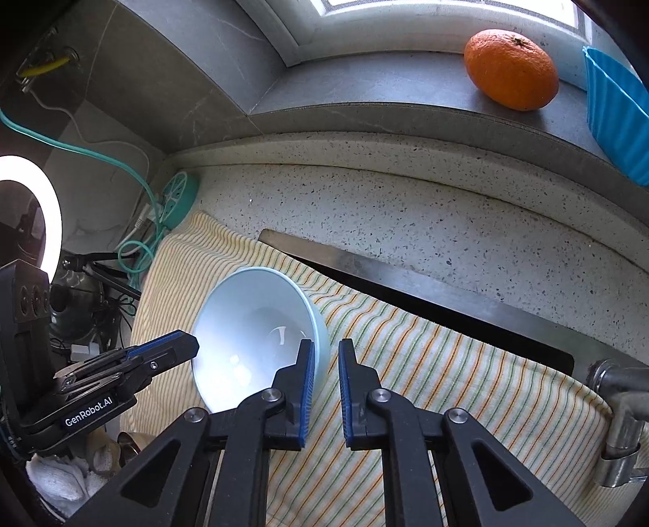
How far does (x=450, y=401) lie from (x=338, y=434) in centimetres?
8.4

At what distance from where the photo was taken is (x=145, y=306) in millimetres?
315

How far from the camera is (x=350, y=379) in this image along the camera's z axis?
89 mm

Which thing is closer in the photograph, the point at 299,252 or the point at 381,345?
the point at 381,345

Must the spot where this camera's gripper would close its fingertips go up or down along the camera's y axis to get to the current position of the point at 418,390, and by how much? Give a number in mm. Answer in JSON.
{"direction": "down", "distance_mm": 36}

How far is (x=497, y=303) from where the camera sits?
0.17 metres

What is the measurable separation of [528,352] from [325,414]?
0.550ft

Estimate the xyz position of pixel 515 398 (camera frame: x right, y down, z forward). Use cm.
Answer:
(12.7, 7.8, 11.8)

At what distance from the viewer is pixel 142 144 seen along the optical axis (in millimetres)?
379

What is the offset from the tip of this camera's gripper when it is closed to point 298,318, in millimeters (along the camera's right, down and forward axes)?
(-19, -13, 30)

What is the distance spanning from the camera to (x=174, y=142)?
0.37 m

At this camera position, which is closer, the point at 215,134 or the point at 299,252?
the point at 299,252

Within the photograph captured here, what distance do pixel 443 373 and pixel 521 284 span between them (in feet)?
0.34

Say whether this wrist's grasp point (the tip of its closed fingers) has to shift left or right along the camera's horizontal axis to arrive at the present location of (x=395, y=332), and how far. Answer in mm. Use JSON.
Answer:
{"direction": "right", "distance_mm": 48}

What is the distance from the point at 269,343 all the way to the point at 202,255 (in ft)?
0.59

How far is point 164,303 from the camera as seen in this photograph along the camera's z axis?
293 mm

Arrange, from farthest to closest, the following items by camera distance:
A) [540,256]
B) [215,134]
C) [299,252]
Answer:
[215,134] > [299,252] > [540,256]

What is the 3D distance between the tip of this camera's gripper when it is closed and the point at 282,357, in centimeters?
5.1

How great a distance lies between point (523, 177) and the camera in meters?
0.14

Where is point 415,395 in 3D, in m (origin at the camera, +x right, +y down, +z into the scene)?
(0.060, 0.077, 0.150)

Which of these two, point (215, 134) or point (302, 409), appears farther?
point (215, 134)

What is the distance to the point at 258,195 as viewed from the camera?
0.31 meters

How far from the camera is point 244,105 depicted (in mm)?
231

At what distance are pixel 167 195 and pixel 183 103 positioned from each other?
0.21 m

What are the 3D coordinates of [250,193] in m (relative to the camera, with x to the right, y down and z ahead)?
(-0.104, -0.123, 0.321)

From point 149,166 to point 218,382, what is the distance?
1.731ft

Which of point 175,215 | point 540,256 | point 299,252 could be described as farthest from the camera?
point 175,215
